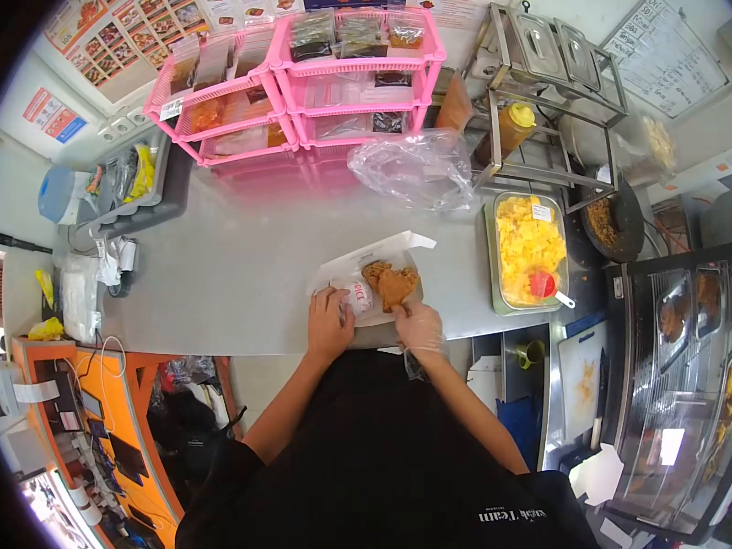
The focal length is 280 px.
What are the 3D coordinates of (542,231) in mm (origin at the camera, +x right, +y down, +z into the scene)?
(434, -110, 590)

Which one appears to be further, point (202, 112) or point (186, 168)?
point (186, 168)

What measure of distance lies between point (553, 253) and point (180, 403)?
5.682 ft

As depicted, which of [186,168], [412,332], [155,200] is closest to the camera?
[412,332]

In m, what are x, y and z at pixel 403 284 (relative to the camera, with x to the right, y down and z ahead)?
(0.075, 0.020, 0.559)

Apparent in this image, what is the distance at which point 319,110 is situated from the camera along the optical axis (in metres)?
0.510

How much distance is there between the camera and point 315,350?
534mm

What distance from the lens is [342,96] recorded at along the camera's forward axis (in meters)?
0.554

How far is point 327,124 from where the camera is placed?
70.3 cm

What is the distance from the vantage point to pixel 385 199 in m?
0.672

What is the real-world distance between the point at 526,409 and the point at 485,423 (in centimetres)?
83.0

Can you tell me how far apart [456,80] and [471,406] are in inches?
26.28

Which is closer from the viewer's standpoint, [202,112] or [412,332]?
[412,332]

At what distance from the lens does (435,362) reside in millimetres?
444

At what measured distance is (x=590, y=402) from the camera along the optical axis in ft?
1.954

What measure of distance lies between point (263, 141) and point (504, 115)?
2.037 ft

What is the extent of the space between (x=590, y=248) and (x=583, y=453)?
0.688 meters

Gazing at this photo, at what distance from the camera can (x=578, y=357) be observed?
61.0 centimetres

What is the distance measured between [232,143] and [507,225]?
783 millimetres

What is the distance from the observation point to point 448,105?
0.555 meters

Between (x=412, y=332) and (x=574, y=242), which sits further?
(x=574, y=242)

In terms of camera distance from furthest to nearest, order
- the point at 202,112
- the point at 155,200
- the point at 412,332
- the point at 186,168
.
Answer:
the point at 186,168, the point at 155,200, the point at 202,112, the point at 412,332

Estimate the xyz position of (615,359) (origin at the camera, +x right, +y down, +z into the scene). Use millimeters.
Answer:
(729, 256, 555)
